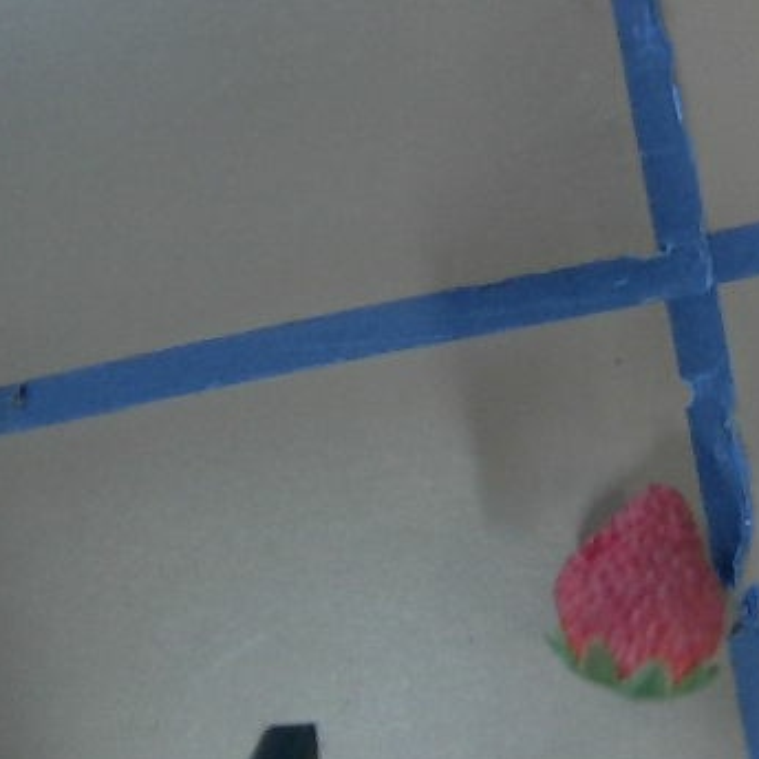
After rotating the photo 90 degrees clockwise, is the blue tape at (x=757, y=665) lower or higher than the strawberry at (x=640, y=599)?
lower
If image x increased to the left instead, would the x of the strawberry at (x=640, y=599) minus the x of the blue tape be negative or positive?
positive
